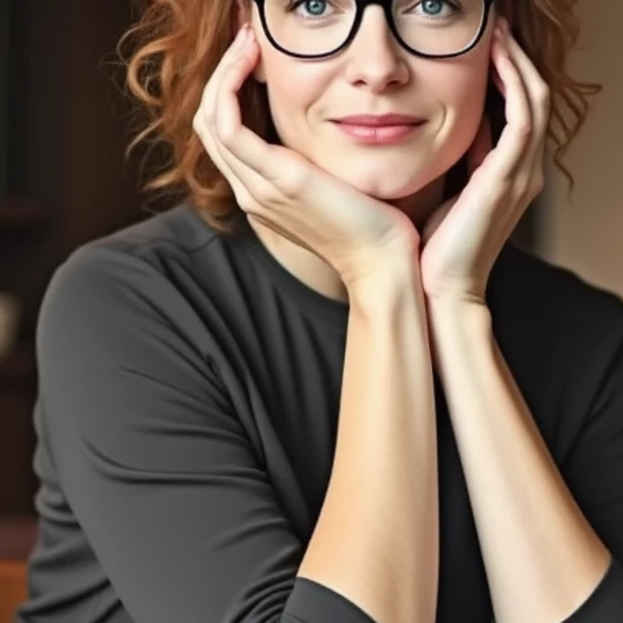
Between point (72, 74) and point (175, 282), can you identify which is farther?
point (72, 74)

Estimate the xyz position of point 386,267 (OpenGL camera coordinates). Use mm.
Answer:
(51, 30, -1678)

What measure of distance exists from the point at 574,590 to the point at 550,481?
7 centimetres

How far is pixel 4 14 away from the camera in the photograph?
21.6 feet

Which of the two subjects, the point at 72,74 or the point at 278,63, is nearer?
the point at 278,63

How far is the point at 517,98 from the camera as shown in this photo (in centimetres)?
180

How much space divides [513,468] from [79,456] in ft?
0.99

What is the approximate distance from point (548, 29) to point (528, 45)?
21 mm

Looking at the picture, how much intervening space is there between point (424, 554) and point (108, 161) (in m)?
5.07

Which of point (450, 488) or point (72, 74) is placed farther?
point (72, 74)

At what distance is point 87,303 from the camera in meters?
1.74

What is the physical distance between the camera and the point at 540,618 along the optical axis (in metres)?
1.58

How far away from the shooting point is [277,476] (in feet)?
5.64

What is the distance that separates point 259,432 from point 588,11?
229 inches

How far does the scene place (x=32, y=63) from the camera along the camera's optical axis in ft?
21.4

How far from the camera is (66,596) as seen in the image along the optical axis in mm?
1755

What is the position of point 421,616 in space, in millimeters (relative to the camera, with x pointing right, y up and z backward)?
(70, -192, -1547)

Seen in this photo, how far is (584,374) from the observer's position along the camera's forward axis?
1880mm

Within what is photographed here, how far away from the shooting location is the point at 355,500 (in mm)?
1561

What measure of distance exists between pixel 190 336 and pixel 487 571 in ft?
0.91

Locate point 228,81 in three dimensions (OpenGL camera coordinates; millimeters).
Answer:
(-61, 168, -1785)
